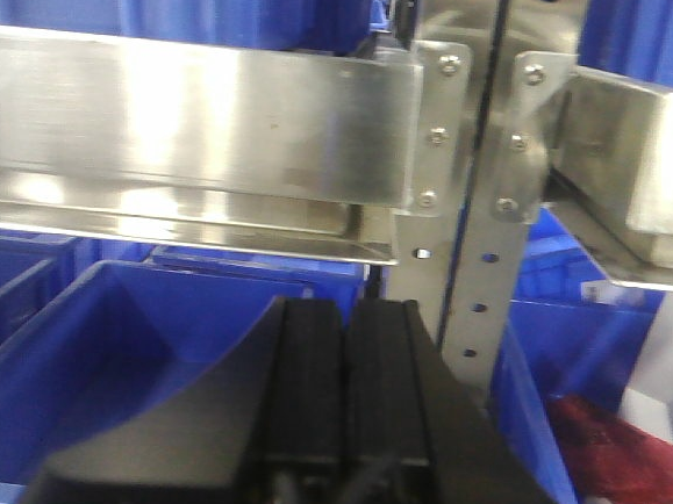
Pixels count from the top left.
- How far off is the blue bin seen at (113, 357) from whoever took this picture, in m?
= 0.921
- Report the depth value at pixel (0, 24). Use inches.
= 9.9
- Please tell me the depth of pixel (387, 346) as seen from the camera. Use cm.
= 10.2
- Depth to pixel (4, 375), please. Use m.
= 0.671
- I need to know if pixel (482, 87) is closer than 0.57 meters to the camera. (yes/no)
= Yes
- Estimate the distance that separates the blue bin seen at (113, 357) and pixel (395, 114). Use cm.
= 80.5
